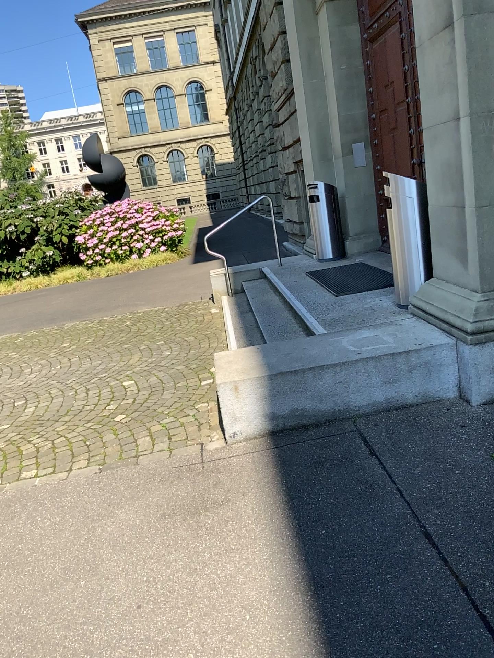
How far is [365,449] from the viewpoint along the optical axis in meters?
3.00

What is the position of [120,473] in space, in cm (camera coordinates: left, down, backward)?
(73, 89, -322)

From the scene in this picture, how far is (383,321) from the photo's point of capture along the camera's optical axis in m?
3.97

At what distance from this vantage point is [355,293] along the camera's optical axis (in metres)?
4.92

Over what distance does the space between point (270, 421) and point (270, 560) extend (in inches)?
44.5

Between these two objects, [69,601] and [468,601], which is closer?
[468,601]

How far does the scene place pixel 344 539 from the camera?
233 centimetres

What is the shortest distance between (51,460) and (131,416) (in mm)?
704

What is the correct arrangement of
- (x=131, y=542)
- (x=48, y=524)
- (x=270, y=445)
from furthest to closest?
(x=270, y=445) → (x=48, y=524) → (x=131, y=542)

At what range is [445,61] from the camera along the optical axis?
3.26 metres

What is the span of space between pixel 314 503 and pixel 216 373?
1.12m

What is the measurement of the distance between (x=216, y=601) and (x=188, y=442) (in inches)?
63.4

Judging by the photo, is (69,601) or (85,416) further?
(85,416)

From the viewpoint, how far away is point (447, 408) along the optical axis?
3.31m

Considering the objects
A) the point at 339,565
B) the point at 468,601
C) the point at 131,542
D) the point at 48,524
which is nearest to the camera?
the point at 468,601

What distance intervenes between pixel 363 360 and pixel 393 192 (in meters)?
1.41

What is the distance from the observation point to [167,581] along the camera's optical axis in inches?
90.0

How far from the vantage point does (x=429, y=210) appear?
12.3 feet

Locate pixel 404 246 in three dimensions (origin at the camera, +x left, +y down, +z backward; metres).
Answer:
(-1.16, -0.55, -4.06)

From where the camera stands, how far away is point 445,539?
2.22 metres

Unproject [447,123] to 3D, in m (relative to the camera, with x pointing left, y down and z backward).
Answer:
(-1.20, -1.18, -3.29)

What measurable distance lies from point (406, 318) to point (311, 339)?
733 millimetres
